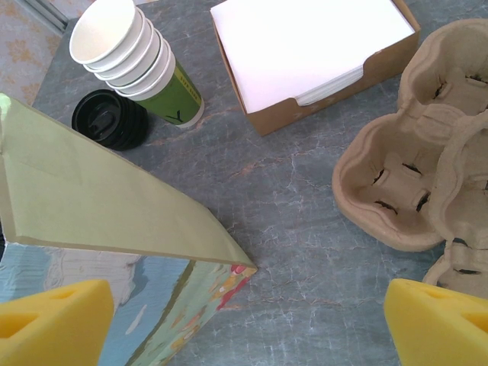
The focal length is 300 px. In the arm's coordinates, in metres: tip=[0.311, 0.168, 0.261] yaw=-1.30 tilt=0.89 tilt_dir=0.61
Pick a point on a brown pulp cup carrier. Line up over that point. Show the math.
Brown pulp cup carrier: pixel (410, 177)
Going straight down, the gripper lands at: (339, 295)
Error right in the image ≈ 0.081 m
Error up in the image ≈ 0.105 m
Image right, in the arm's axes = (cos(yaw), sin(yaw)) = (cos(-1.30), sin(-1.30)) = (0.267, -0.964)
Image up, in the arm's axes = (-sin(yaw), cos(yaw)) = (0.964, 0.267)
Move = error right × image right + error up × image up = 0.081 × (0.267, -0.964) + 0.105 × (0.964, 0.267) = (0.123, -0.050) m
Goal = tip + move = (0.311, 0.168) + (0.123, -0.050) = (0.434, 0.118) m
Length of the move = √(0.123² + (-0.050)²) = 0.133 m
Already lined up (within 0.02 m)? 0.133 ≥ 0.02, so no
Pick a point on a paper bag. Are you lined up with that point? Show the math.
Paper bag: pixel (85, 215)
Going straight down, the gripper lands at: (339, 295)
Error right in the image ≈ -0.089 m
Error up in the image ≈ 0.036 m
Image right, in the arm's axes = (cos(yaw), sin(yaw)) = (cos(-1.30), sin(-1.30)) = (0.267, -0.964)
Image up, in the arm's axes = (-sin(yaw), cos(yaw)) = (0.964, 0.267)
Move = error right × image right + error up × image up = -0.089 × (0.267, -0.964) + 0.036 × (0.964, 0.267) = (0.011, 0.095) m
Goal = tip + move = (0.311, 0.168) + (0.011, 0.095) = (0.322, 0.263) m
Length of the move = √(0.011² + 0.095²) = 0.096 m
Lined up (within 0.02 m)? 0.096 ≥ 0.02, so no
